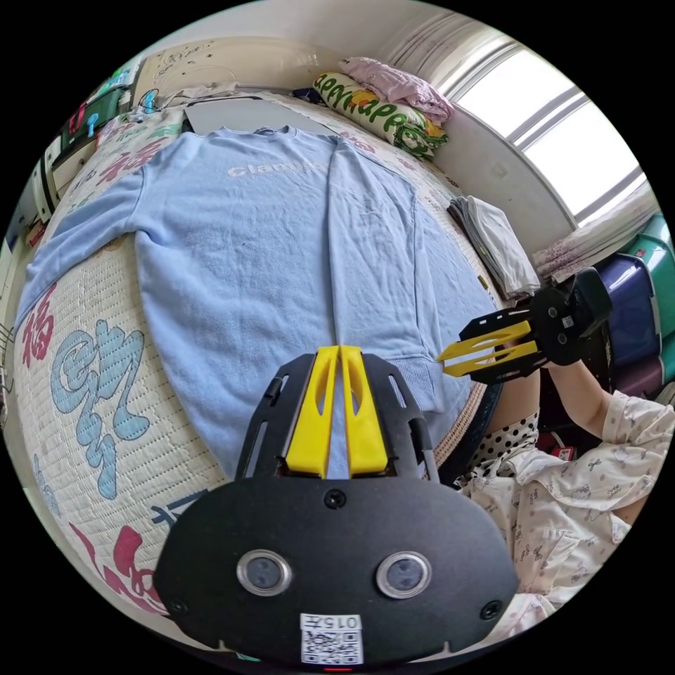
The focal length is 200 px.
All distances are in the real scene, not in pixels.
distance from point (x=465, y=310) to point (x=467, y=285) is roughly 129 mm
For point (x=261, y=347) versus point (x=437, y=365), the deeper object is point (x=437, y=365).
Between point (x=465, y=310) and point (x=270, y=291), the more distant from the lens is point (x=465, y=310).
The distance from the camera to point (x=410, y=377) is 303 mm.
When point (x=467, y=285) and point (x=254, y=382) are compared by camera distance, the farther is point (x=467, y=285).
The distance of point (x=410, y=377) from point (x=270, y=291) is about 255 mm.
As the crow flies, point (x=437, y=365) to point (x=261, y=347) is 305 mm.
